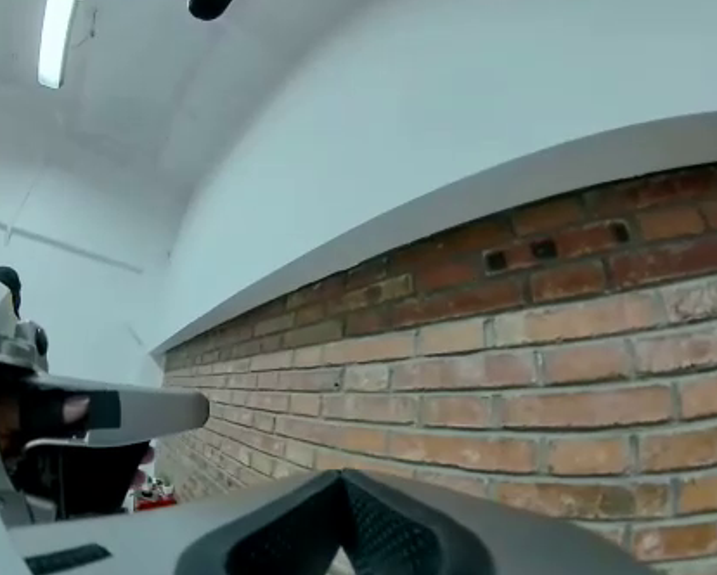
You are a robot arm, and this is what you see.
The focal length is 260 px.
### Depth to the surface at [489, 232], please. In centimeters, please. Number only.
42.9

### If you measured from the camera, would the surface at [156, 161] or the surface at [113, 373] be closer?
surface at [113, 373]

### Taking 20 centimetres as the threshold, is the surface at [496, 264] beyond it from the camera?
Yes

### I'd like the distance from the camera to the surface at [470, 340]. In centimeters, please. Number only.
38.5

